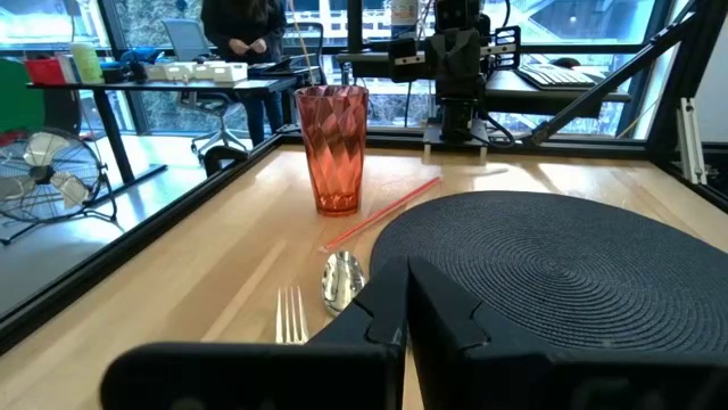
<question>How far is the spoon near (x=345, y=280) located from the red straw near (x=433, y=181) in inches?</question>
<answer>12.6</answer>
<question>What would you say the width of the cup near (x=332, y=104) is in inches?</question>
<answer>2.9</answer>
<question>how long is the cup near (x=332, y=104)
(Unit: inches)</question>
<answer>7.0</answer>
<question>nearer the camera? the red straw near (x=433, y=181) or the cup near (x=332, y=104)</question>
<answer>cup</answer>
